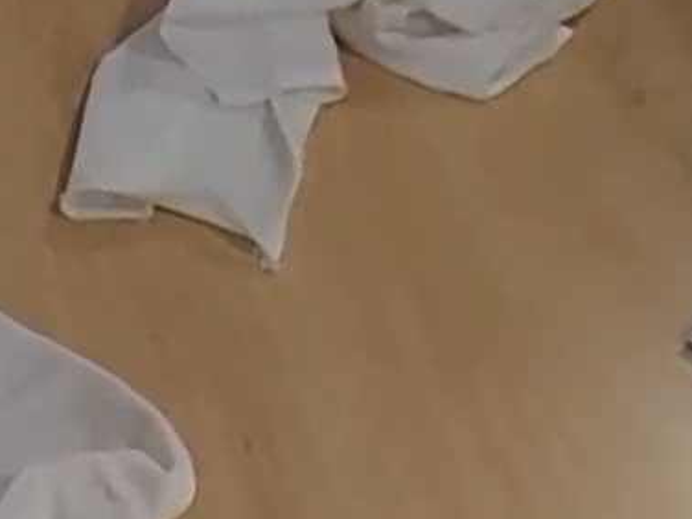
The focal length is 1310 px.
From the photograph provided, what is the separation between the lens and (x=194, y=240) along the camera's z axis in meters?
0.569

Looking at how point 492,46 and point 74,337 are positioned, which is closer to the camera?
point 74,337

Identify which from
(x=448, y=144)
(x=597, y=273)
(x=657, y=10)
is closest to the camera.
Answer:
(x=597, y=273)

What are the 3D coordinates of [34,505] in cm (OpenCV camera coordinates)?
(-10.7, 8.4, 44.7)

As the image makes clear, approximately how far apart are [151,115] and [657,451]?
0.866 ft

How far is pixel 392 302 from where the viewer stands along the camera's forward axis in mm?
566

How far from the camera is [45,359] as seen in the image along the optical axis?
0.503 m

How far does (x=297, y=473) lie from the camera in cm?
50.3

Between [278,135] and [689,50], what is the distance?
0.237 m

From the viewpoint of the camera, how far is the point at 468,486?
20.06 inches

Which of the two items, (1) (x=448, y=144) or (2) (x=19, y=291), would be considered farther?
(1) (x=448, y=144)

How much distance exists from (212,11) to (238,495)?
0.780 feet

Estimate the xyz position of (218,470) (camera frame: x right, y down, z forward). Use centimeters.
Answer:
(-4.9, 8.0, 49.9)

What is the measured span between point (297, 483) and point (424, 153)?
0.658 feet

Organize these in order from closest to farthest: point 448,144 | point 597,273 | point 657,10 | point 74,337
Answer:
point 74,337 → point 597,273 → point 448,144 → point 657,10

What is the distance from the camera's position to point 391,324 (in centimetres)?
55.8

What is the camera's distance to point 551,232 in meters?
0.605

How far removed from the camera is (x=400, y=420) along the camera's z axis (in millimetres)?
525

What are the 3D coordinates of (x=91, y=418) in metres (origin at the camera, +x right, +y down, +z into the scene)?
(-0.094, 0.058, 0.479)

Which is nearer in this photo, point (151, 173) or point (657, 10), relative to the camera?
point (151, 173)

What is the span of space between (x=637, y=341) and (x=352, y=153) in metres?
0.159

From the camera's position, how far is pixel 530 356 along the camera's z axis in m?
0.554

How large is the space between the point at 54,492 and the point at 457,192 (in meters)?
0.255
